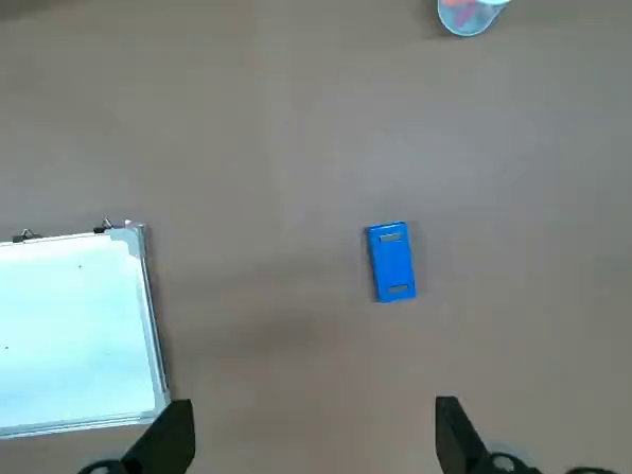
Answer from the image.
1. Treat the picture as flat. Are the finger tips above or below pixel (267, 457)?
above
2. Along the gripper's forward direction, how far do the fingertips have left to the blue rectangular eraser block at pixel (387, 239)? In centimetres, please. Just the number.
41.5
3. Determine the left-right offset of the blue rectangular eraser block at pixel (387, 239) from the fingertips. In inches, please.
2.8 right
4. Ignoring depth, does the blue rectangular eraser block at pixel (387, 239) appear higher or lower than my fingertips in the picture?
higher
